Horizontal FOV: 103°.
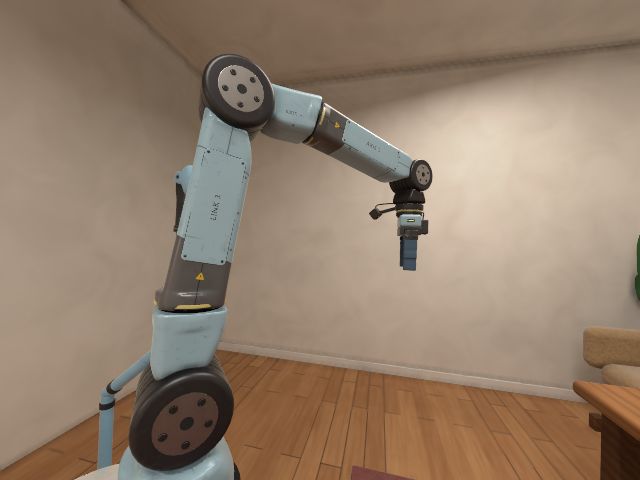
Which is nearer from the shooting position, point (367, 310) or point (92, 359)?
point (92, 359)

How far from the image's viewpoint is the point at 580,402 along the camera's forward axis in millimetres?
2110

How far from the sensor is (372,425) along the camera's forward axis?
1761 mm

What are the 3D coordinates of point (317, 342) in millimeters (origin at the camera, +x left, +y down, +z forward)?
(26, 1077, 2658)

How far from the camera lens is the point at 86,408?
172.6 cm

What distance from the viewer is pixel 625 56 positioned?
210.9 centimetres

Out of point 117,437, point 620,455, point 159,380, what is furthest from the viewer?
point 117,437

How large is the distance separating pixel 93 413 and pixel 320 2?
3.338 meters

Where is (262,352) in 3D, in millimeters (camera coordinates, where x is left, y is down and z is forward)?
(629, 1231, 2767)

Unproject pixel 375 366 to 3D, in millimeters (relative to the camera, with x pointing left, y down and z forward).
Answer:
(-547, 1246, 2491)

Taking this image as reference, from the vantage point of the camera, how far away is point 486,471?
1.427 meters

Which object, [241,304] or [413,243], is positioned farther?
[241,304]

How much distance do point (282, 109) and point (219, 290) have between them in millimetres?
327

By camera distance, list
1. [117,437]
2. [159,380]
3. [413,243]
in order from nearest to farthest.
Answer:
[159,380] → [413,243] → [117,437]

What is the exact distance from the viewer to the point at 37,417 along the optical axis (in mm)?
1476

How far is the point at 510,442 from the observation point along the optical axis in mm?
1648

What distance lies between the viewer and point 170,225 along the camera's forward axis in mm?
2372

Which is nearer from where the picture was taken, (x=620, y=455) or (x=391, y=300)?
(x=620, y=455)

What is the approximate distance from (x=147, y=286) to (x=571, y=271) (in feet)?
11.886

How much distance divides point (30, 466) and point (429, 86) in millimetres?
3929

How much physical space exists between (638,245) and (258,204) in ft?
10.762

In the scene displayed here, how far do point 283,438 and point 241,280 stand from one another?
1633 mm

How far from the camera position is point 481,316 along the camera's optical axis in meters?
2.313
